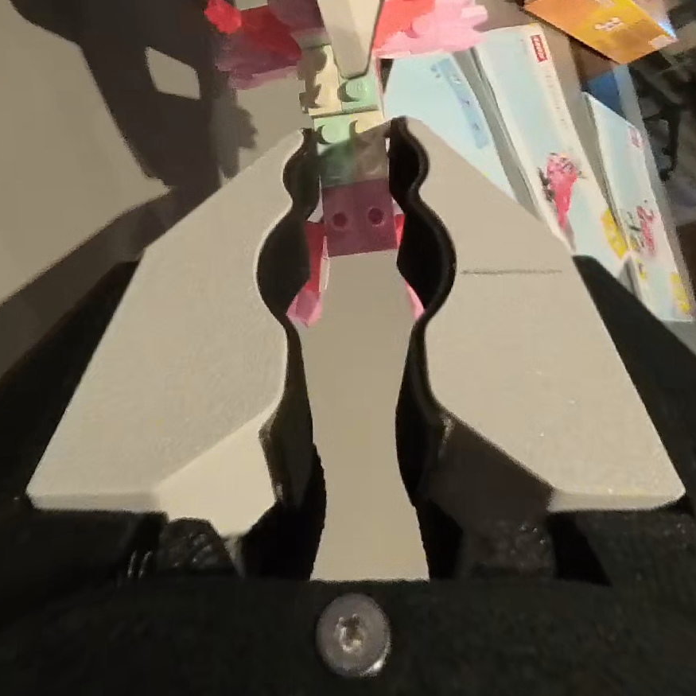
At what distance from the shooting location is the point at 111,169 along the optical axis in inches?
7.05

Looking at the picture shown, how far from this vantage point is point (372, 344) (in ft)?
0.824

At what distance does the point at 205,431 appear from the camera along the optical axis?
0.075 m

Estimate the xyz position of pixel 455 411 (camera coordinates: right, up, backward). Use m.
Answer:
(0.012, -0.006, -0.076)

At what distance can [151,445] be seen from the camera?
7.4cm

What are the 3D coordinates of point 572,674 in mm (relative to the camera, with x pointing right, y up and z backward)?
(17, -23, -55)

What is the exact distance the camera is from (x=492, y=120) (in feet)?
1.215

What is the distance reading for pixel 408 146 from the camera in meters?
0.119

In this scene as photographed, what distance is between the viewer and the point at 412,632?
5.7 cm

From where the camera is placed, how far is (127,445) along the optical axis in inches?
2.91

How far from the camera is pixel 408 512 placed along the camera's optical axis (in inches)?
9.86
